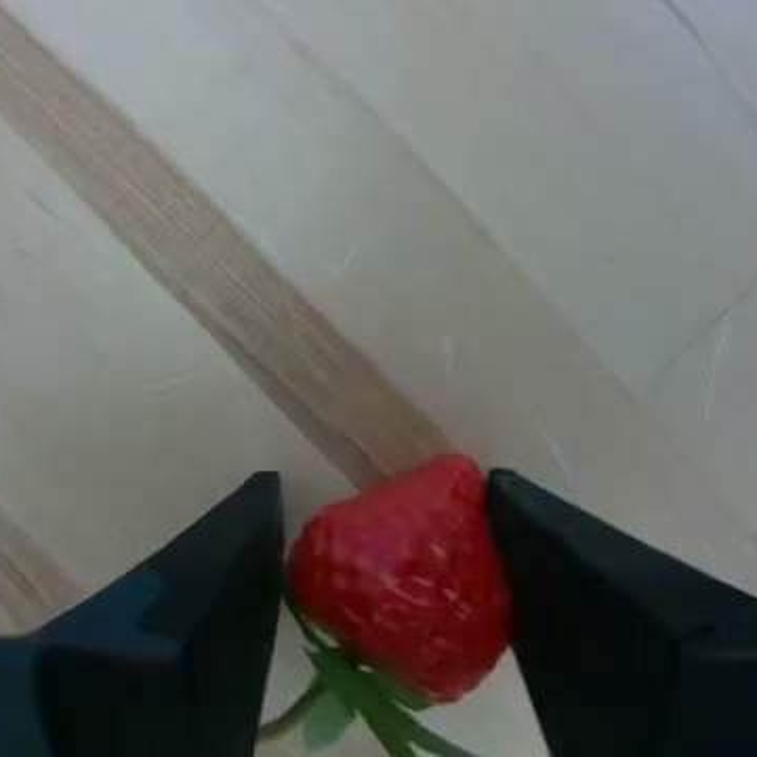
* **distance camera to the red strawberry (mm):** 86
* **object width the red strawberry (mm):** 24
